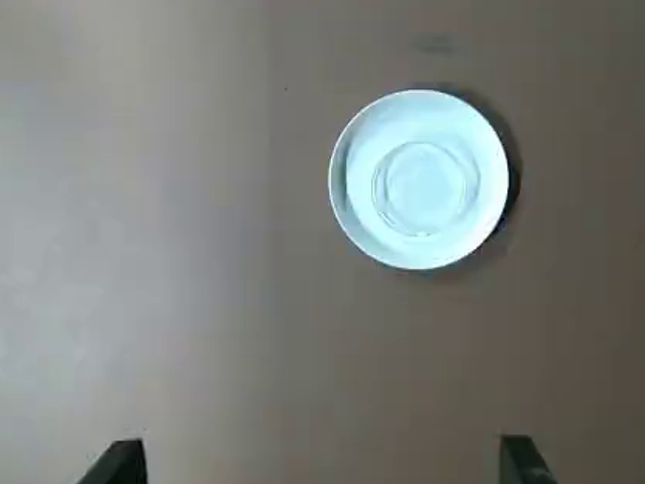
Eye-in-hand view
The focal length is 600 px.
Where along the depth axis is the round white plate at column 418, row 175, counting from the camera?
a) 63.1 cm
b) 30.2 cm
a
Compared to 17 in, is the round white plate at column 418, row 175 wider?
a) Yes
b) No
b
